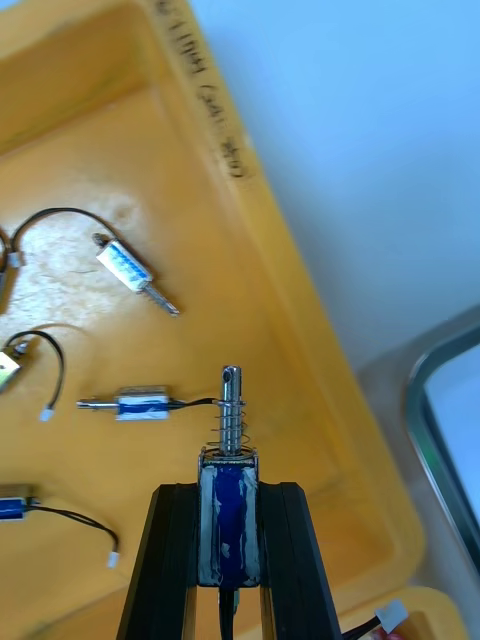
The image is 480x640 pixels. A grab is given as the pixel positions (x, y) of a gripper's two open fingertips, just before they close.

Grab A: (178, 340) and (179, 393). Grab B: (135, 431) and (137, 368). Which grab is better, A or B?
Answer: B

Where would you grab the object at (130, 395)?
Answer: [[131, 371], [134, 429]]

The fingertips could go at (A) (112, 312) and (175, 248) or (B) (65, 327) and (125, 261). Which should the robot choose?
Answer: A

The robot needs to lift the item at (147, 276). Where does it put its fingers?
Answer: [[122, 302], [165, 258]]

